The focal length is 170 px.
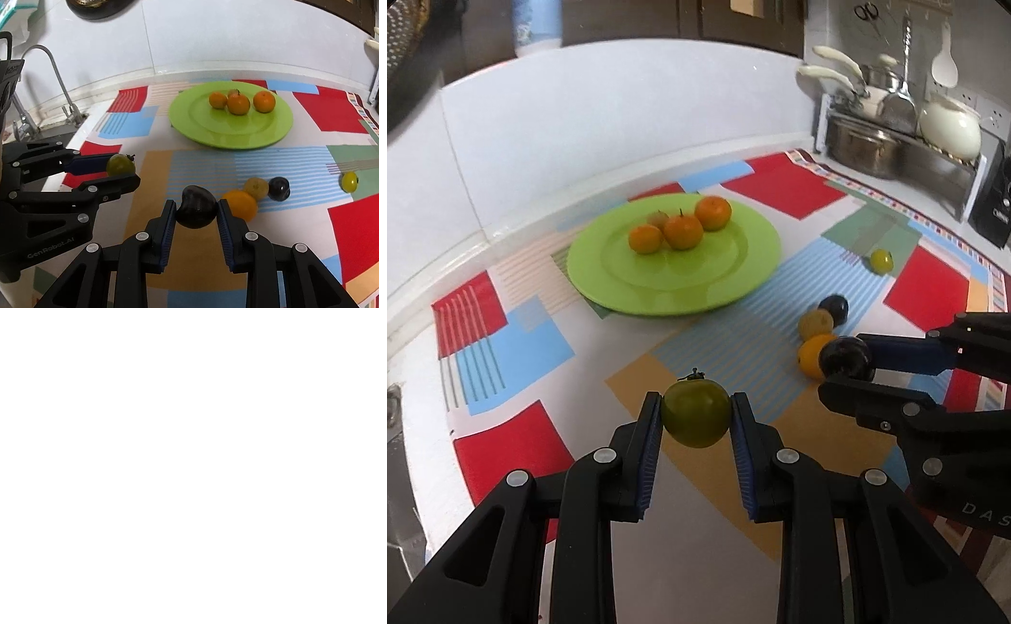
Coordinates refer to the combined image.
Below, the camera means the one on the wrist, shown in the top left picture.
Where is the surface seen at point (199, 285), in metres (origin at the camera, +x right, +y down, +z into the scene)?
(0.008, 0.120, 0.120)

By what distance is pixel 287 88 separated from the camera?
0.347m

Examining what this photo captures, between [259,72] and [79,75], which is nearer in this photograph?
[259,72]

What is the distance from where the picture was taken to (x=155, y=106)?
1.149 ft

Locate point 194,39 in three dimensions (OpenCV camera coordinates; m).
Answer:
(0.008, -0.265, 0.325)

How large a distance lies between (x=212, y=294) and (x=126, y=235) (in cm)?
11.0

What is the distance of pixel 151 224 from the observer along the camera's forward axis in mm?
88

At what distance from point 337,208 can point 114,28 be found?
21.45 inches

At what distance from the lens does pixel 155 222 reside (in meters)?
0.090

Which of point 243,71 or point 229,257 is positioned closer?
point 229,257

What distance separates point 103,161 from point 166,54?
1.066 ft

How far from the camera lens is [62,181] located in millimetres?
215

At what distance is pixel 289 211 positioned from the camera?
158 millimetres

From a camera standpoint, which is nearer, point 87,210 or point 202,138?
point 87,210

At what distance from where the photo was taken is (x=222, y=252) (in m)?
0.141

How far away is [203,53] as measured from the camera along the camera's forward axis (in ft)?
1.149

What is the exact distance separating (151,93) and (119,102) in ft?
0.270
